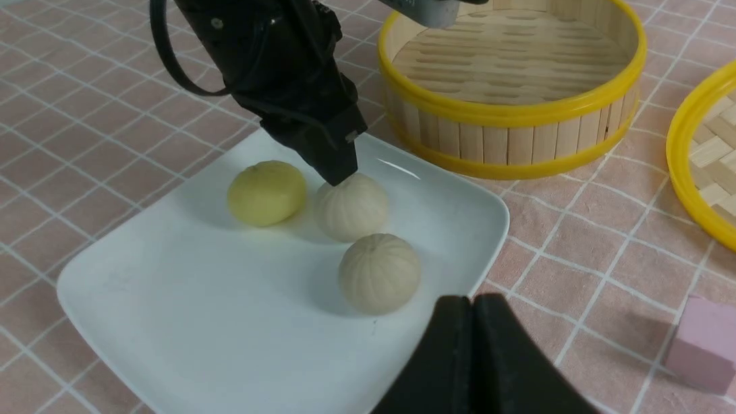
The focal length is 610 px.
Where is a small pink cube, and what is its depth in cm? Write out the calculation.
Position in the image: (709, 344)
Endpoints: (694, 385), (723, 305)
Span in pixels = √((723 − 694)² + (385 − 305)²) = 85 px
True span ≈ 4.8 cm
Depth = focal length × true span ÷ span in pixels = 610 × 4.8 ÷ 85 = 34.4 cm
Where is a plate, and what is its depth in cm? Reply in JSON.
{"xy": [208, 310], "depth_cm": 40.4}
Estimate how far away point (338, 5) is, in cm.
70.7
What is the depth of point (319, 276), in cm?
41.8
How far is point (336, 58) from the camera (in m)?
0.624
